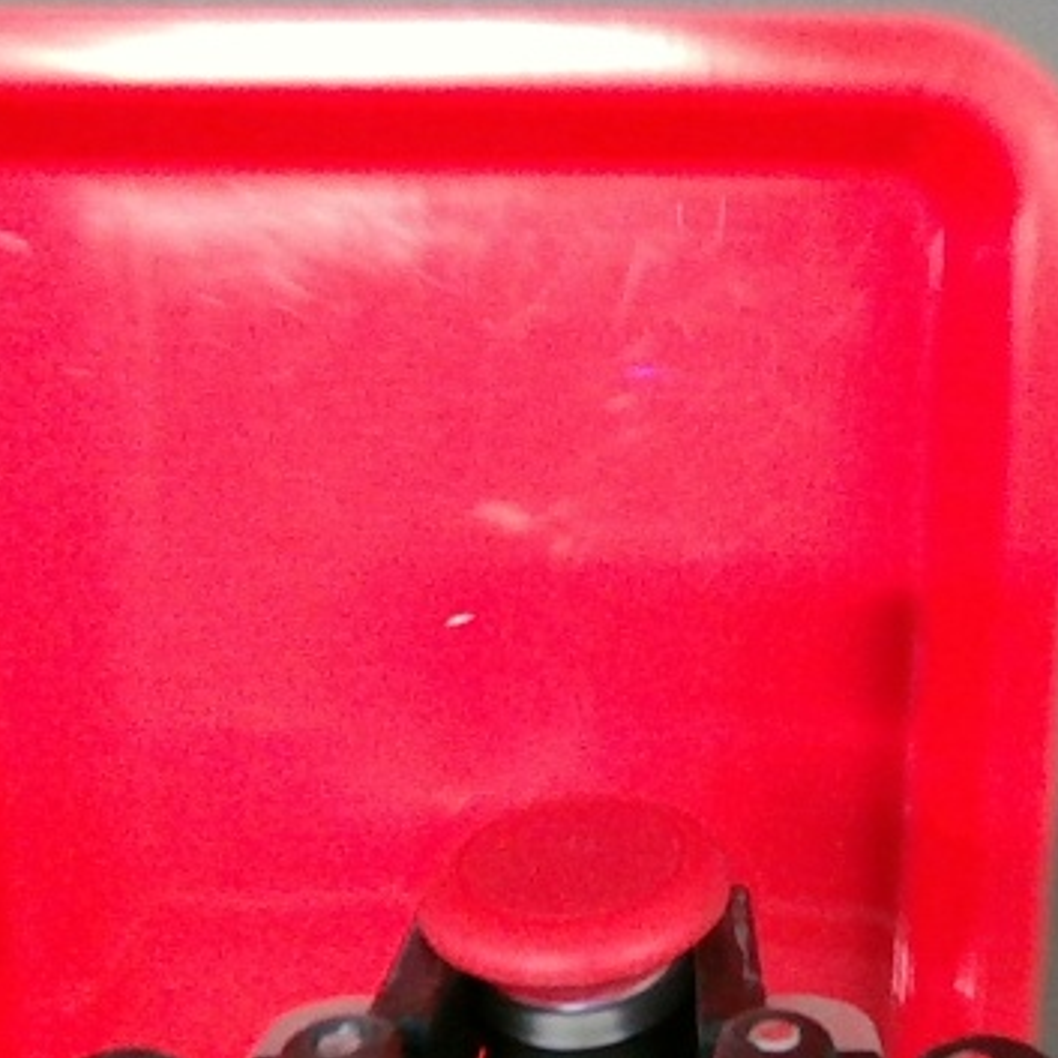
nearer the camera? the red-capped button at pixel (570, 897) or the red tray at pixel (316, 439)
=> The red-capped button.
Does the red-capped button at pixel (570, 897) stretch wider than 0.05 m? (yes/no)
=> No.
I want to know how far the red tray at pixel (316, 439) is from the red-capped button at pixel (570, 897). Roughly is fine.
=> About 15 cm.
